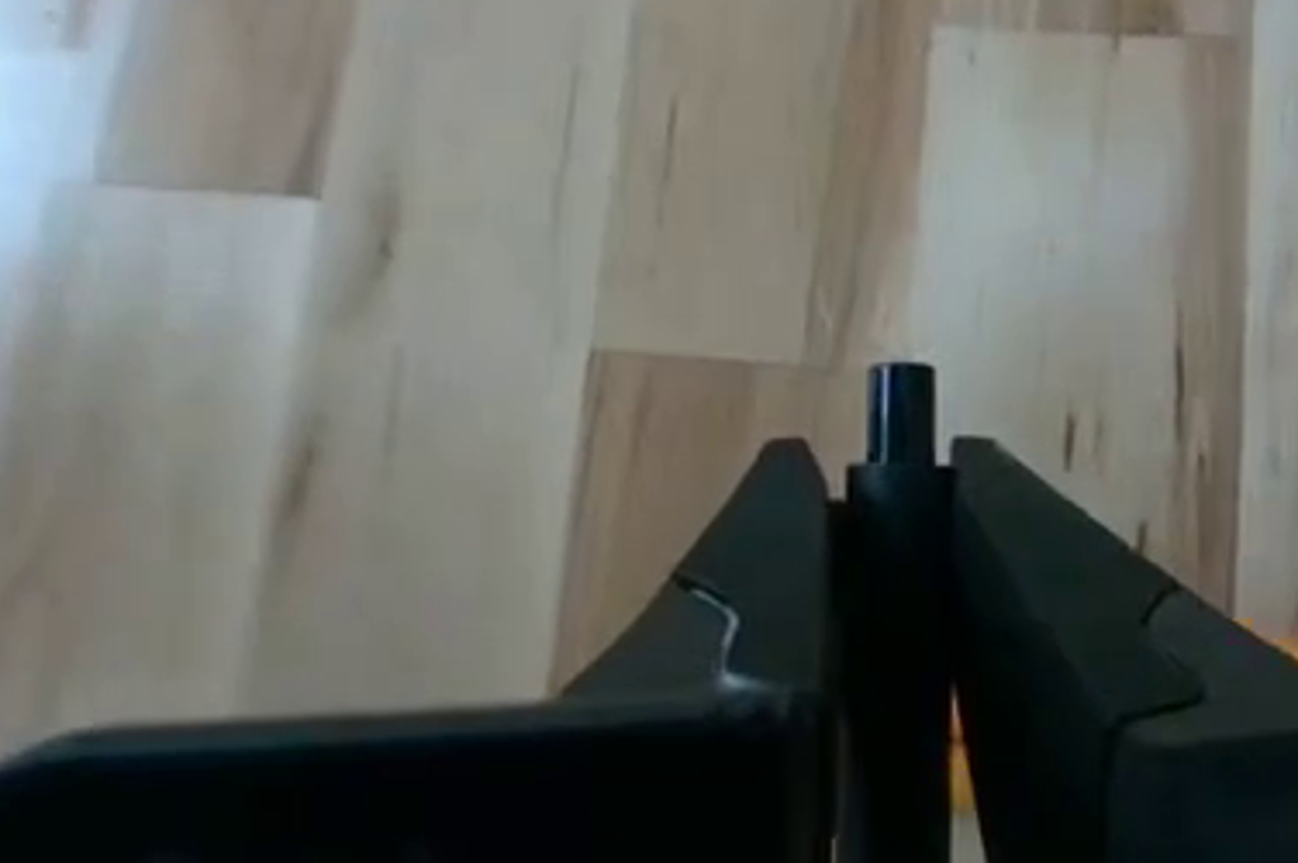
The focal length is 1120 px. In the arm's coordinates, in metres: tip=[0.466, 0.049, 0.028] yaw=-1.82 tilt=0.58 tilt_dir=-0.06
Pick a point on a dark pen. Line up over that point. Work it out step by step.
Dark pen: pixel (899, 402)
Going straight down, the gripper lands at: (933, 518)
Gap right in the image ≈ -0.001 m
Gap up in the image ≈ 0.009 m
Image right, in the arm's axes = (cos(yaw), sin(yaw)) = (cos(-1.82), sin(-1.82)) = (-0.247, -0.969)
Image up, in the arm's axes = (-sin(yaw), cos(yaw)) = (0.969, -0.247)
Move = gap right × image right + gap up × image up = -0.001 × (-0.247, -0.969) + 0.009 × (0.969, -0.247) = (0.009, -0.001) m
Goal = tip + move = (0.466, 0.049) + (0.009, -0.001) = (0.475, 0.048) m
Distance to move = √(0.009² + (-0.001)²) = 0.009 m
Already lined up (within 0.02 m)? 0.009 < 0.02, so yes
